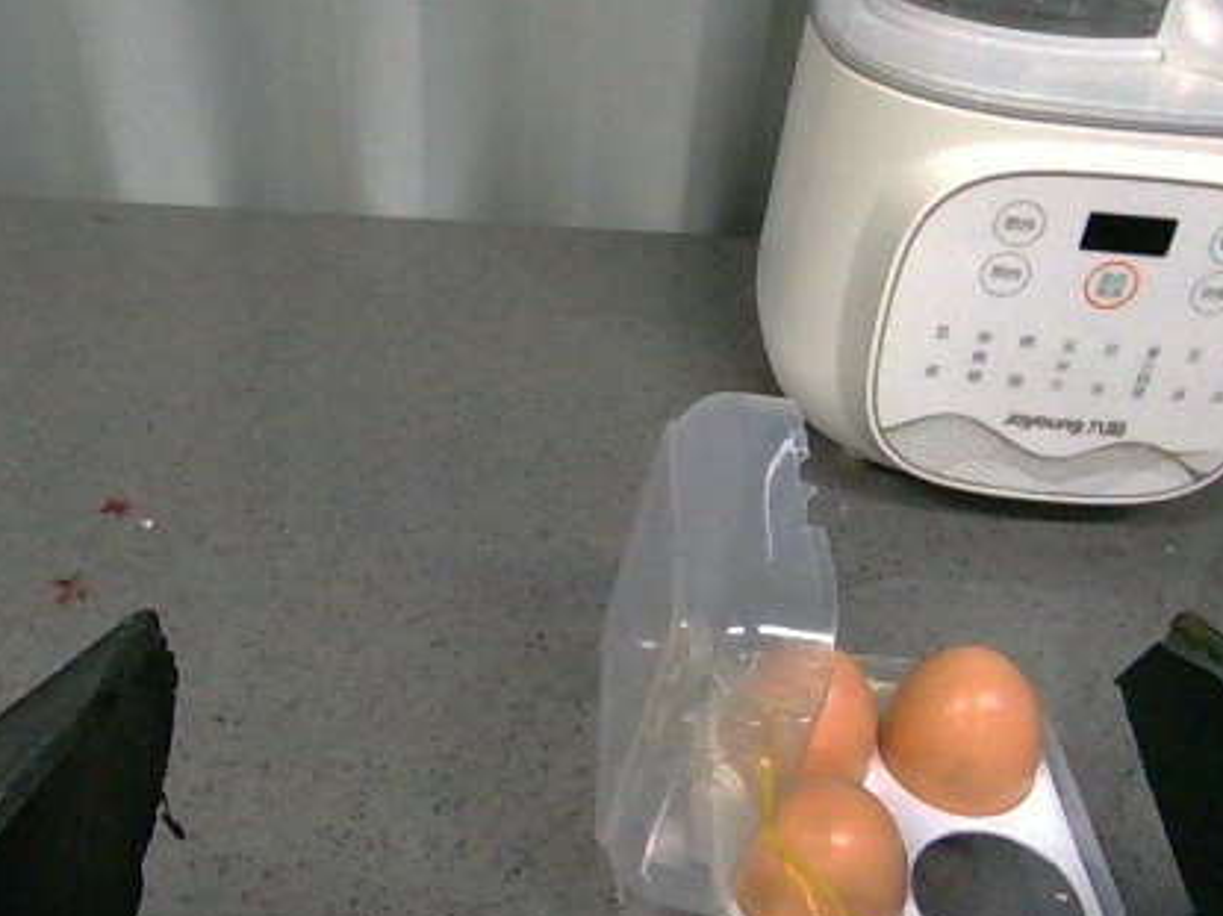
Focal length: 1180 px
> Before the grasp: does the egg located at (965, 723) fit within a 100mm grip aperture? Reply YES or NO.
YES.
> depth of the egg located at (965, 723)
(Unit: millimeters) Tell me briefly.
The depth is 316mm.
